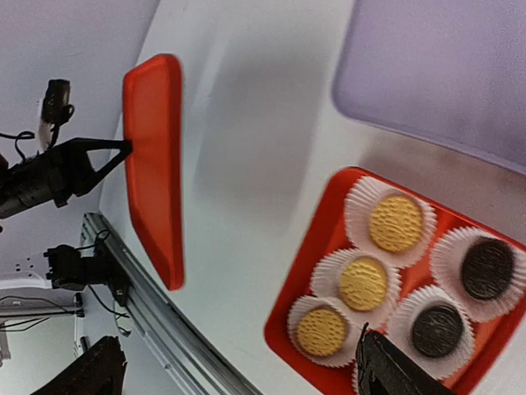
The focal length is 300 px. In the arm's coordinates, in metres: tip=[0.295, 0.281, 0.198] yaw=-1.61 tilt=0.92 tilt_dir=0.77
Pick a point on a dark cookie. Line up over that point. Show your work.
Dark cookie: at (437, 329)
Going straight down, the gripper lands at: (390, 280)
Error right in the image ≈ 0.045 m
Error up in the image ≈ -0.041 m
Image right, in the arm's axes = (cos(yaw), sin(yaw)) = (cos(-1.61), sin(-1.61)) = (-0.039, -0.999)
Image up, in the arm's axes = (-sin(yaw), cos(yaw)) = (0.999, -0.039)
Move = error right × image right + error up × image up = 0.045 × (-0.039, -0.999) + (-0.041) × (0.999, -0.039) = (-0.043, -0.043) m
Goal = tip + move = (0.295, 0.281) + (-0.043, -0.043) = (0.252, 0.238) m
Distance to move = √((-0.043)² + (-0.043)²) = 0.061 m
Lined up to begin with (within 0.02 m)? 0.061 ≥ 0.02, so no
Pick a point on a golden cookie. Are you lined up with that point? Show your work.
Golden cookie: at (397, 221)
Going straight down, the gripper lands at: (390, 280)
Error right in the image ≈ 0.007 m
Error up in the image ≈ 0.051 m
Image right, in the arm's axes = (cos(yaw), sin(yaw)) = (cos(-1.61), sin(-1.61)) = (-0.039, -0.999)
Image up, in the arm's axes = (-sin(yaw), cos(yaw)) = (0.999, -0.039)
Move = error right × image right + error up × image up = 0.007 × (-0.039, -0.999) + 0.051 × (0.999, -0.039) = (0.051, -0.009) m
Goal = tip + move = (0.295, 0.281) + (0.051, -0.009) = (0.346, 0.272) m
Distance to move = √(0.051² + (-0.009)²) = 0.052 m
Lined up (within 0.02 m)? 0.052 ≥ 0.02, so no
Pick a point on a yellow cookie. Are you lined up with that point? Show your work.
Yellow cookie: at (364, 276)
Going straight down, the gripper lands at: (390, 280)
Error right in the image ≈ -0.026 m
Error up in the image ≈ 0.003 m
Image right, in the arm's axes = (cos(yaw), sin(yaw)) = (cos(-1.61), sin(-1.61)) = (-0.039, -0.999)
Image up, in the arm's axes = (-sin(yaw), cos(yaw)) = (0.999, -0.039)
Move = error right × image right + error up × image up = -0.026 × (-0.039, -0.999) + 0.003 × (0.999, -0.039) = (0.004, 0.026) m
Goal = tip + move = (0.295, 0.281) + (0.004, 0.026) = (0.299, 0.307) m
Distance to move = √(0.004² + 0.026²) = 0.026 m
Lined up (within 0.02 m)? 0.026 ≥ 0.02, so no
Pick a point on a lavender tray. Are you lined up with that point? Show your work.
Lavender tray: at (432, 71)
Going straight down, the gripper lands at: (390, 280)
Error right in the image ≈ 0.060 m
Error up in the image ≈ 0.184 m
Image right, in the arm's axes = (cos(yaw), sin(yaw)) = (cos(-1.61), sin(-1.61)) = (-0.039, -0.999)
Image up, in the arm's axes = (-sin(yaw), cos(yaw)) = (0.999, -0.039)
Move = error right × image right + error up × image up = 0.060 × (-0.039, -0.999) + 0.184 × (0.999, -0.039) = (0.181, -0.067) m
Goal = tip + move = (0.295, 0.281) + (0.181, -0.067) = (0.476, 0.214) m
Distance to move = √(0.181² + (-0.067)²) = 0.193 m
Lined up (within 0.02 m)? 0.193 ≥ 0.02, so no
